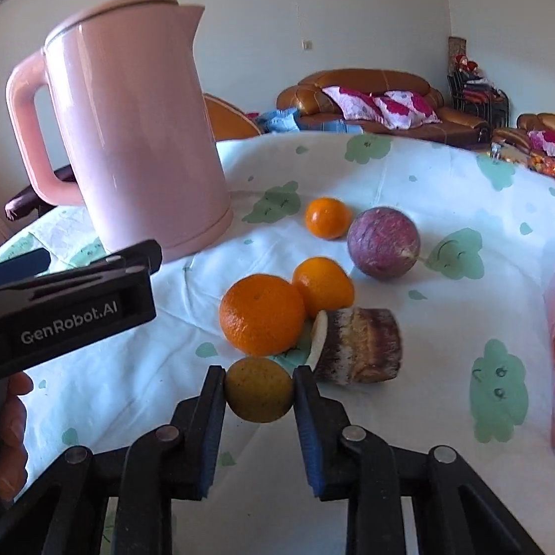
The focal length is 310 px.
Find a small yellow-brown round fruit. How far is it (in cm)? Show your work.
Position in the image: (258, 390)
Edge pixels: (259, 356), (259, 423)
Span in pixels = 423 - 356 = 67 px
Actual span ≈ 2.5 cm
Depth = focal length · actual span / span in pixels = 310 · 2.5 / 67 = 11.6 cm
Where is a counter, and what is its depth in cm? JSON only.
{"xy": [428, 351], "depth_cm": 15.5}
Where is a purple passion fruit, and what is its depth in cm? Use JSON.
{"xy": [384, 243], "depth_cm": 17.9}
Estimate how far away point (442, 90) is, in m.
2.76
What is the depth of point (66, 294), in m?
0.09
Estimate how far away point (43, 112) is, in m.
1.55
